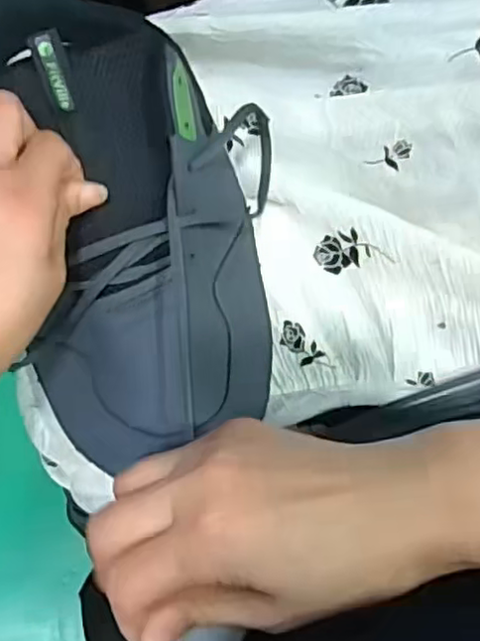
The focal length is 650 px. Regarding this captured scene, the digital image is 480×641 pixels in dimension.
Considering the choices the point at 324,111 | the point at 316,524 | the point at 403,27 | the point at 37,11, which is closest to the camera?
the point at 316,524

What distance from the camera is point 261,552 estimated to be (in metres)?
0.225

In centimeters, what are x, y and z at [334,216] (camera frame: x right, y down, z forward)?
(5.7, -6.4, 40.8)

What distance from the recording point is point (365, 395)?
1.248 feet

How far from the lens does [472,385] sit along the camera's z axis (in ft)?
1.251

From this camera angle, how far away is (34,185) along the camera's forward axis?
26.6 centimetres

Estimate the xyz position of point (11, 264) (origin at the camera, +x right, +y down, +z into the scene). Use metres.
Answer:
(-0.095, -0.023, 0.263)

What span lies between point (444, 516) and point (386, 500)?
0.019m

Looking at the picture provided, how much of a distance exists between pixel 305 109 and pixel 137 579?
29.7 cm

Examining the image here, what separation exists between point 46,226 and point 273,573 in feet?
0.527

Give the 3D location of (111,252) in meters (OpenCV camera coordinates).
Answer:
(-0.067, -0.035, 0.332)

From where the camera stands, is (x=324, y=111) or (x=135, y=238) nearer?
(x=135, y=238)

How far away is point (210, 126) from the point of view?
0.351 metres

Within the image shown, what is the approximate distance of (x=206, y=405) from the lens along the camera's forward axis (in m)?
0.341

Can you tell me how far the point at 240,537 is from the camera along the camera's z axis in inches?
8.82

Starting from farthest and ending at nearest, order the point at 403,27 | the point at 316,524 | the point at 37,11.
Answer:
the point at 403,27, the point at 37,11, the point at 316,524

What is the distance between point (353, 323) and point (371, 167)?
98 millimetres

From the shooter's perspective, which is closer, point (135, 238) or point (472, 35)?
point (135, 238)

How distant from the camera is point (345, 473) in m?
0.244

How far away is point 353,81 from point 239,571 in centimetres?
30.3

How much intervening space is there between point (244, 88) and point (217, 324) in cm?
16.7

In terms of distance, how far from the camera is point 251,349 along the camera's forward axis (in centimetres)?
38.5
